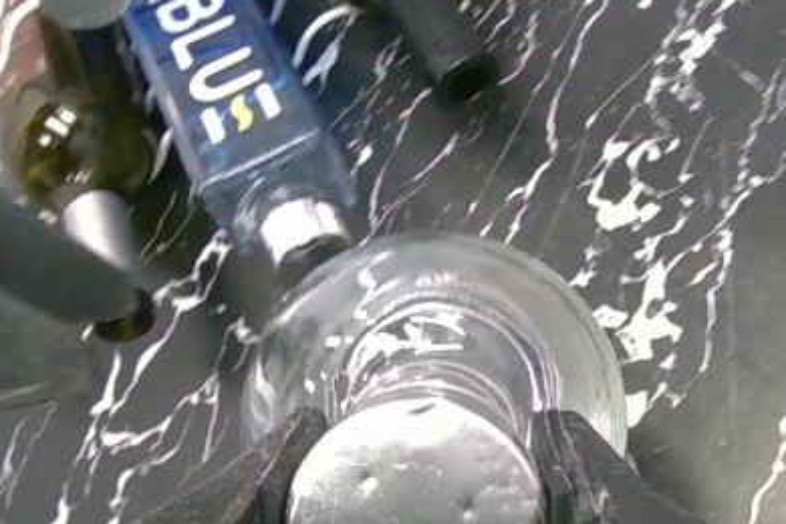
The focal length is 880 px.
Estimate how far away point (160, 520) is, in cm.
9.4
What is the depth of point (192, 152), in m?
0.359
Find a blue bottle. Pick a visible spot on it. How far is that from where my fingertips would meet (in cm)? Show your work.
Where the fingertips would meet: at (434, 429), depth ~ 14.9 cm
Blue bottle: at (256, 146), depth ~ 35.4 cm
Ahead = object depth - fingertip depth = 35.4 - 14.9 = 20.5 cm
Right of the fingertips ~ -8.3 cm
Down from the fingertips ~ -9.0 cm
Straight-line distance = sqrt(ahead**2 + right**2 + down**2) = sqrt(20.5**2 + (-8.3)**2 + (-9.0)**2) = 23.9 cm
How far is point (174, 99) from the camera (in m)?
0.373
